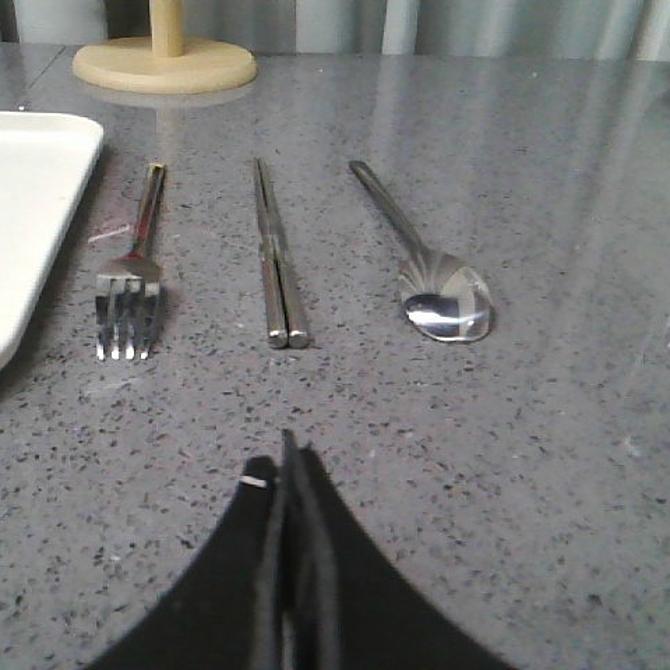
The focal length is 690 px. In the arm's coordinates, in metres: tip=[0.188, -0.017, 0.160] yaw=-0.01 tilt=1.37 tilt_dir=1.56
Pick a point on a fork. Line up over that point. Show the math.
Fork: at (133, 274)
Going straight down, the gripper lands: below the image
Gap right in the image ≈ -0.057 m
Gap up in the image ≈ 0.146 m
Image right, in the arm's axes = (cos(yaw), sin(yaw)) = (cos(-0.01), sin(-0.01)) = (1.000, -0.010)
Image up, in the arm's axes = (-sin(yaw), cos(yaw)) = (0.010, 1.000)
Move = gap right × image right + gap up × image up = -0.057 × (1.000, -0.010) + 0.146 × (0.010, 1.000) = (-0.056, 0.147) m
Goal = tip + move = (0.188, -0.017) + (-0.056, 0.147) = (0.132, 0.130) m
Length of the move = √((-0.056)² + 0.147²) = 0.157 m
Lined up already (within 0.02 m)? 0.157 ≥ 0.02, so no
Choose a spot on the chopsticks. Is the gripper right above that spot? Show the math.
Chopsticks: at (278, 260)
Going straight down, the gripper lands: below the image
Gap right in the image ≈ -0.003 m
Gap up in the image ≈ 0.182 m
Image right, in the arm's axes = (cos(yaw), sin(yaw)) = (cos(-0.01), sin(-0.01)) = (1.000, -0.010)
Image up, in the arm's axes = (-sin(yaw), cos(yaw)) = (0.010, 1.000)
Move = gap right × image right + gap up × image up = -0.003 × (1.000, -0.010) + 0.182 × (0.010, 1.000) = (-0.001, 0.182) m
Goal = tip + move = (0.188, -0.017) + (-0.001, 0.182) = (0.187, 0.165) m
Length of the move = √((-0.001)² + 0.182²) = 0.182 m
Lined up (within 0.02 m)? 0.182 ≥ 0.02, so no
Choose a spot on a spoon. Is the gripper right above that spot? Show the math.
Spoon: at (425, 260)
Going straight down, the gripper lands: below the image
Gap right in the image ≈ 0.059 m
Gap up in the image ≈ 0.179 m
Image right, in the arm's axes = (cos(yaw), sin(yaw)) = (cos(-0.01), sin(-0.01)) = (1.000, -0.010)
Image up, in the arm's axes = (-sin(yaw), cos(yaw)) = (0.010, 1.000)
Move = gap right × image right + gap up × image up = 0.059 × (1.000, -0.010) + 0.179 × (0.010, 1.000) = (0.061, 0.178) m
Goal = tip + move = (0.188, -0.017) + (0.061, 0.178) = (0.249, 0.161) m
Length of the move = √(0.061² + 0.178²) = 0.188 m
Lined up (within 0.02 m)? 0.188 ≥ 0.02, so no
